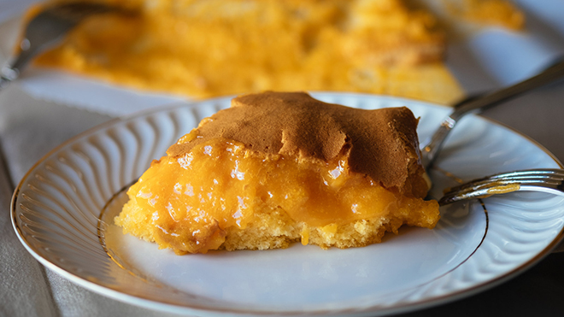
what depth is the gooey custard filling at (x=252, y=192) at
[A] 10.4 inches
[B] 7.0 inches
A
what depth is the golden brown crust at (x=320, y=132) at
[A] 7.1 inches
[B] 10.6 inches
B
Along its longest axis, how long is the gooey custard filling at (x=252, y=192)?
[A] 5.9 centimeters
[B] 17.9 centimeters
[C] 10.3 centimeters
C
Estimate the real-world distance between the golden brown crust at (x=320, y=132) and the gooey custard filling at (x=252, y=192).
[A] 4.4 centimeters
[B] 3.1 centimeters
B
